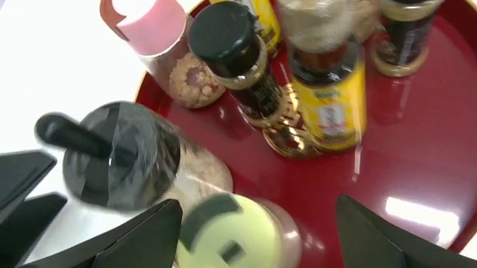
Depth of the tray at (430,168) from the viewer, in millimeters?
235 millimeters.

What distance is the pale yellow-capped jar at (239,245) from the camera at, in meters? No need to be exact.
0.16 meters.

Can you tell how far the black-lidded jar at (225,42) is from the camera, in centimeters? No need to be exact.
18 centimeters.

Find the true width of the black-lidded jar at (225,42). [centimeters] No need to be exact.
4 centimeters.

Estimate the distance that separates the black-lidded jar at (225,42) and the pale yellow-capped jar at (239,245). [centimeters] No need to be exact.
11 centimeters.

